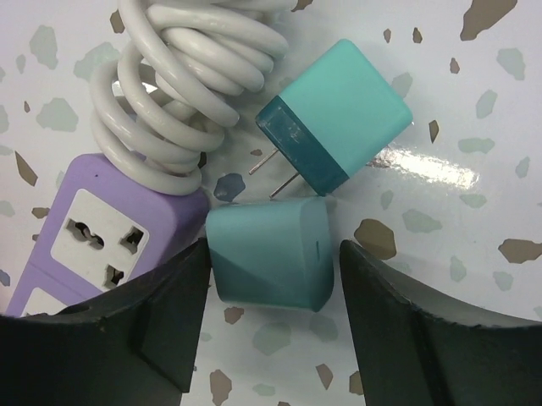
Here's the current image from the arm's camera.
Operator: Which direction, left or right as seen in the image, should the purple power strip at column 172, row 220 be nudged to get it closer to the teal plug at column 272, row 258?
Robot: Right
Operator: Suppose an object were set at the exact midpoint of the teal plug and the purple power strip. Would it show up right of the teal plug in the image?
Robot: No
